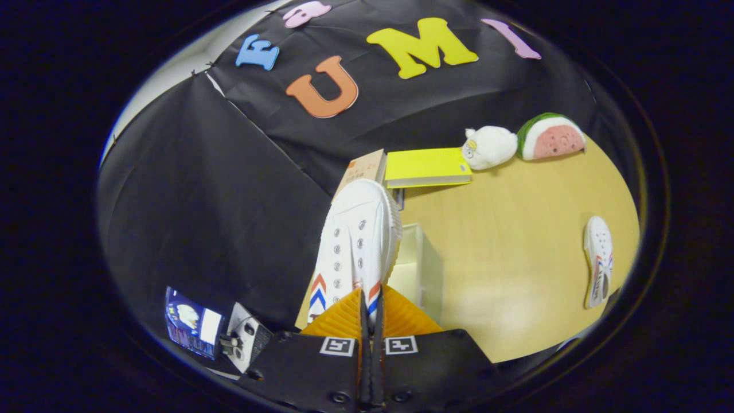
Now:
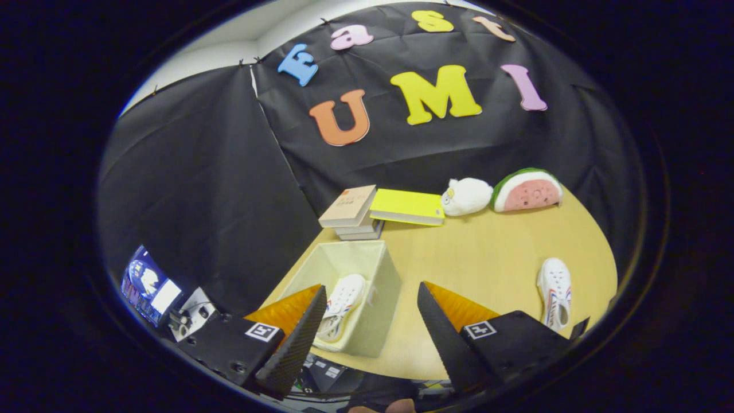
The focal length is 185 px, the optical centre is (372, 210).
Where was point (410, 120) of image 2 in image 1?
[403, 74]
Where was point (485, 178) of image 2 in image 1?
[504, 125]
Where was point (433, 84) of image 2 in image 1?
[416, 36]
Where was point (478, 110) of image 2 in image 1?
[474, 57]
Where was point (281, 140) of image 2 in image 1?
[266, 128]
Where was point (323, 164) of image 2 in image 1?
[318, 140]
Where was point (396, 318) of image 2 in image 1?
[446, 301]
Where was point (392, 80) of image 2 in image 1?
[369, 39]
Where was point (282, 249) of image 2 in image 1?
[304, 238]
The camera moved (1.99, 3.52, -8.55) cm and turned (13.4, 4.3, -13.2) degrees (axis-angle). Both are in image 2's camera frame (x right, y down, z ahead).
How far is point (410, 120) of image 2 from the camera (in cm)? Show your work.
Same point in image 1: (403, 74)
Lens distortion: too large to triangulate
Depth ≈ 74.0 cm
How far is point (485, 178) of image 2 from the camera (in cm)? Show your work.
Same point in image 1: (504, 125)
Lens distortion: too large to triangulate
Depth ≈ 75.4 cm
